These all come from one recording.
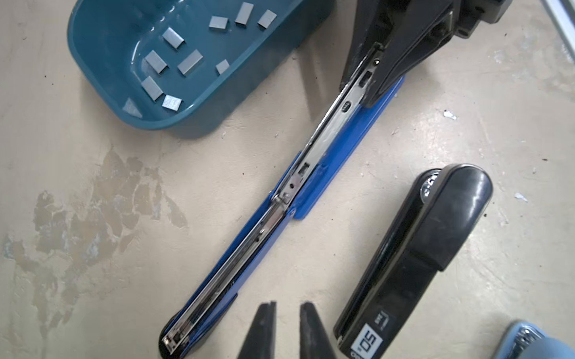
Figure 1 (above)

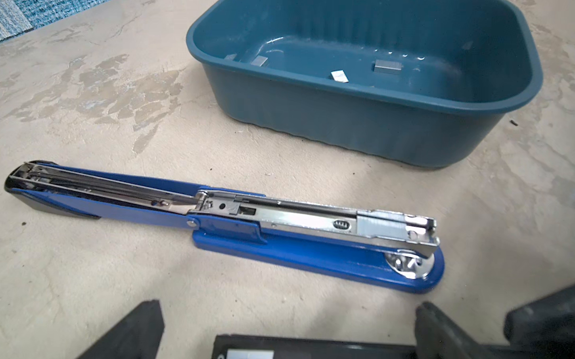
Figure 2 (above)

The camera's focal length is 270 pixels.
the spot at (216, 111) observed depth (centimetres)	25.2
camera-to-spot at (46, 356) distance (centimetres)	14.7
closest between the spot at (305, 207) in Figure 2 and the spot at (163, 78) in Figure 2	spot at (305, 207) in Figure 2
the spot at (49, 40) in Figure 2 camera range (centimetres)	35.6
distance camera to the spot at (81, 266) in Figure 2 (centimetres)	17.4
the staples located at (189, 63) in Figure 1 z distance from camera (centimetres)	26.9
